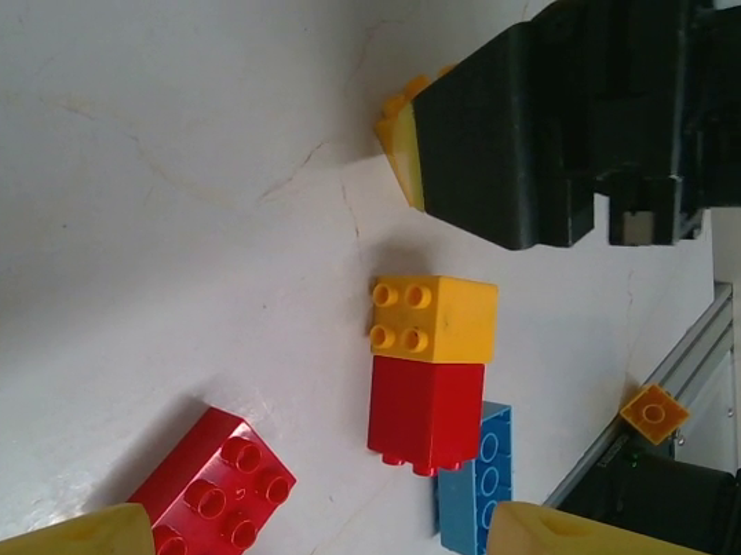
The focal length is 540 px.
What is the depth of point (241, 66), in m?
0.172
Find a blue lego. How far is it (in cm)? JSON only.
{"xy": [475, 477], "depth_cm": 24.0}
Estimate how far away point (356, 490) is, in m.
0.219
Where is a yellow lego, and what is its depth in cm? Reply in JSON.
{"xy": [434, 318], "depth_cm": 19.5}
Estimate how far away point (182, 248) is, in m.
0.163
